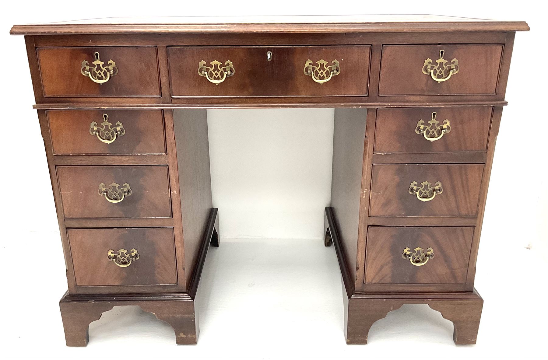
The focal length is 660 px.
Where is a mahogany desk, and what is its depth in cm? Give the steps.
Position in the image: (245, 65)
Opposite edges: (46, 149), (491, 149)
Span in pixels = 491 - 46 = 445 px
True span ≈ 99.1 cm
Distance = focal length × true span / span in pixels = 660 × 99.1 / 445 = 147.0 cm
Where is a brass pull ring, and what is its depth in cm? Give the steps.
Position in the image: (440, 68)
Opposite edges: (422, 69), (458, 67)
Span in pixels = √((458 - 422)² + (69 - 67)²) = 36 px
True span ≈ 7.6 cm
Distance = focal length × true span / span in pixels = 660 × 7.6 / 36 = 139.3 cm
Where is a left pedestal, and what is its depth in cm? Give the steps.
Position in the image: (149, 303)
Opposite edges: (61, 314), (196, 312)
Span in pixels = √((196 - 61)² + (314 - 312)²) = 135 px
True span ≈ 32.7 cm
Distance = focal length × true span / span in pixels = 660 × 32.7 / 135 = 159.9 cm
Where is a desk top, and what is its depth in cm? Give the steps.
Position in the image: (267, 26)
Opposite edges: (13, 26), (528, 26)
Span in pixels = 528 - 13 = 515 px
True span ≈ 106.0 cm
Distance = focal length × true span / span in pixels = 660 × 106.0 / 515 = 135.8 cm
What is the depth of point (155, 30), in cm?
136.0
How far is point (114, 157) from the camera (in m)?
1.480
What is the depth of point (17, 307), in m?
1.778
